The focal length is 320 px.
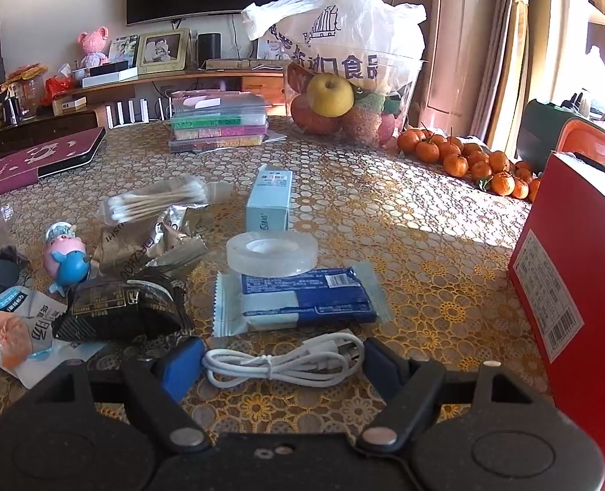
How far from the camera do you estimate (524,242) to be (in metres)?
0.216

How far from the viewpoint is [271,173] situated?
0.919ft

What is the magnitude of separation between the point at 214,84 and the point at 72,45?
1147 millimetres

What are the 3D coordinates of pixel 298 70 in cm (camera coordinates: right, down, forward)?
(-0.4, -25.9, 43.6)

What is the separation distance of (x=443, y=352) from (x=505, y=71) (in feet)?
4.699

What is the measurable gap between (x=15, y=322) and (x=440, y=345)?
257 mm

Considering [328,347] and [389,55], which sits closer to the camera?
[328,347]

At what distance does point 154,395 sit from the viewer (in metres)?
0.066

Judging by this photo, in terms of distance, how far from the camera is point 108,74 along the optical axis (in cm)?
138.2

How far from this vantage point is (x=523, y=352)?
170 millimetres

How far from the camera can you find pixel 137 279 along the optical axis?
16.4cm

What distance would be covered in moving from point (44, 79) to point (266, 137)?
2.280 metres

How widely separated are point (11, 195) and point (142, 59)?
5.674 feet

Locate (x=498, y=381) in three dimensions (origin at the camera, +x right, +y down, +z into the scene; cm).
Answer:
(5.8, 3.8, 7.7)

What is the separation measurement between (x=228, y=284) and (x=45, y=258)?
13.3cm

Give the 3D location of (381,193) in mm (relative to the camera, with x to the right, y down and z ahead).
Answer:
(83, -55, 337)

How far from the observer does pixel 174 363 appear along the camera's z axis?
0.324 feet

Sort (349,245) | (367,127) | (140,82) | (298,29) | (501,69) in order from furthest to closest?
(140,82) → (501,69) → (367,127) → (298,29) → (349,245)

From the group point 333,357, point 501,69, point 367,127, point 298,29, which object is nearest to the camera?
point 333,357

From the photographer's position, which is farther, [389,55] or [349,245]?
[389,55]

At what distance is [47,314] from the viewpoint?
15.1cm

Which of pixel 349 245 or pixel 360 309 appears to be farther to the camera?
pixel 349 245

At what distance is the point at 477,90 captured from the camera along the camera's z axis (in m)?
1.238
